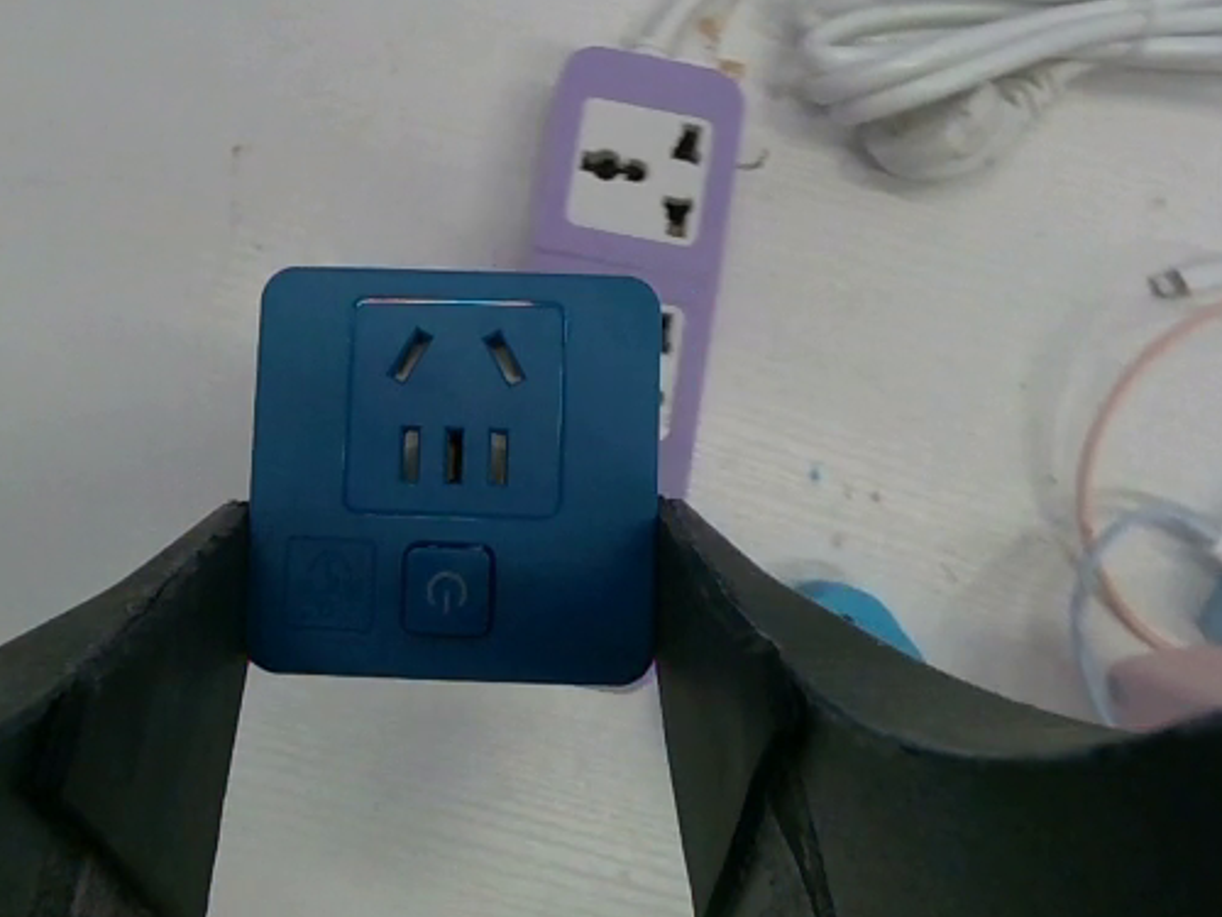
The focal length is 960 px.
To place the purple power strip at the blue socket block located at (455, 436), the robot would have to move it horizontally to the left in the image.
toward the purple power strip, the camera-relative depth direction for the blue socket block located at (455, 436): farther
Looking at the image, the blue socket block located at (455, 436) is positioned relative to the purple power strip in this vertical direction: down.
